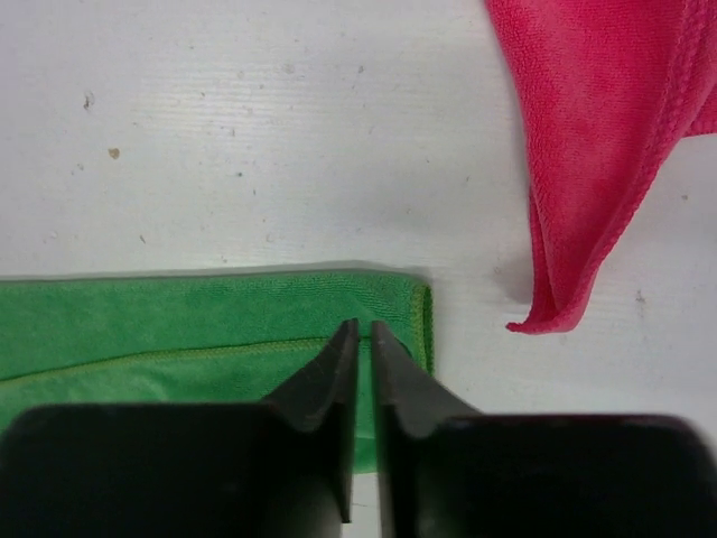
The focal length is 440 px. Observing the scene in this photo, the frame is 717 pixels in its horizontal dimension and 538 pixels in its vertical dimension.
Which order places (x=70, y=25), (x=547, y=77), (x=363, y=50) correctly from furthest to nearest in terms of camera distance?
(x=70, y=25) → (x=363, y=50) → (x=547, y=77)

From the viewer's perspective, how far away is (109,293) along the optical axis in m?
0.259

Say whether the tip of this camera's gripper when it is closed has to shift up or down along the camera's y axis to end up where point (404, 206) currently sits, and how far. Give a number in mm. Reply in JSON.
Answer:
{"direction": "up", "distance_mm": 51}

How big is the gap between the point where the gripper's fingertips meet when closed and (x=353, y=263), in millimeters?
81

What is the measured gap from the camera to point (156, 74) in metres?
0.211

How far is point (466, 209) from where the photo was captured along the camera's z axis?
0.205 meters

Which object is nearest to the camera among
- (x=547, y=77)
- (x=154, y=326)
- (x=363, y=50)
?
(x=547, y=77)

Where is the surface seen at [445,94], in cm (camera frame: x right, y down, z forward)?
(3.4, -7.8, 19.0)

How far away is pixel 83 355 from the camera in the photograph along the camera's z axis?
0.282m

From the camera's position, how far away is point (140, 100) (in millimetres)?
217

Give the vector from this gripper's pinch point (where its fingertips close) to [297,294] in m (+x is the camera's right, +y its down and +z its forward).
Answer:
(-0.036, -0.008, 0.085)

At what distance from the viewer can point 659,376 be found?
0.215m

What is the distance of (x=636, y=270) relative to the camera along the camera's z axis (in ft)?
0.655

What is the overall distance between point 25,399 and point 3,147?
17.6 centimetres

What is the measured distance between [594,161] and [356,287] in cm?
12.0

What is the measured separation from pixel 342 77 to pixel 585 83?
3.92 inches

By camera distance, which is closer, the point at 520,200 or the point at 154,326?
the point at 520,200

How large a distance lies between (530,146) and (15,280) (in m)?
0.311

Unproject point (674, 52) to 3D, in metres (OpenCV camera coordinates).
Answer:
(0.101, -0.074, 0.143)

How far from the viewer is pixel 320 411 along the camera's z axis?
0.242 ft

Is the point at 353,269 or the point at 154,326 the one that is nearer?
the point at 353,269

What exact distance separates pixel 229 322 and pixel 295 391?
6.95 inches

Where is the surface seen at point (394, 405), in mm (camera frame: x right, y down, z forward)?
(5, 23, 78)

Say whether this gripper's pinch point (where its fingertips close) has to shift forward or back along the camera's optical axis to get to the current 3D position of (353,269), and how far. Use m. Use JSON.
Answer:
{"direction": "forward", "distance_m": 0.078}

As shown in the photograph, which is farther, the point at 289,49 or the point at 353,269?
the point at 353,269

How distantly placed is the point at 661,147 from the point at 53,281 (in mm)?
323

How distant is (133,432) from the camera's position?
0.107ft
